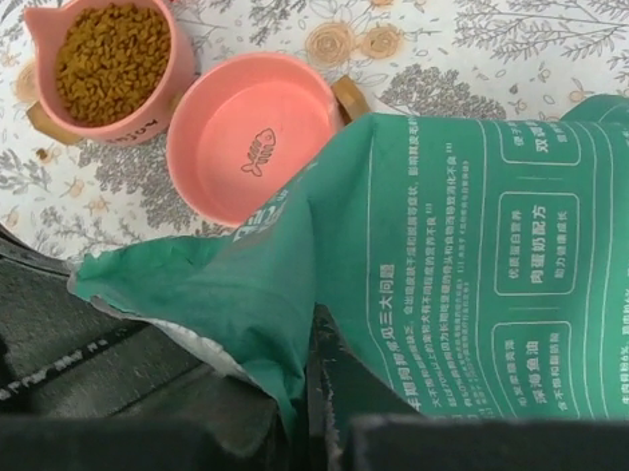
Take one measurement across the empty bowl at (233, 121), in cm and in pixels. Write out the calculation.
Physical size ≈ 12.7 cm
Opposite edges: (178, 191), (310, 67)
Apparent size = sqrt((310 - 178)^2 + (191 - 67)^2) = 181 px
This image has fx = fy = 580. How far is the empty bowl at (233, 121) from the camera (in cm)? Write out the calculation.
Distance = focal length * physical size / apparent size = 580 * 12.7 / 181 = 40.7 cm
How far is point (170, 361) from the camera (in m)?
0.17
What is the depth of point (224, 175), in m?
0.43
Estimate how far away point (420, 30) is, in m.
0.44
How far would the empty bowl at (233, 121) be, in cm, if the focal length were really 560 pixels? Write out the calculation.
Distance = focal length * physical size / apparent size = 560 * 12.7 / 181 = 39.3 cm
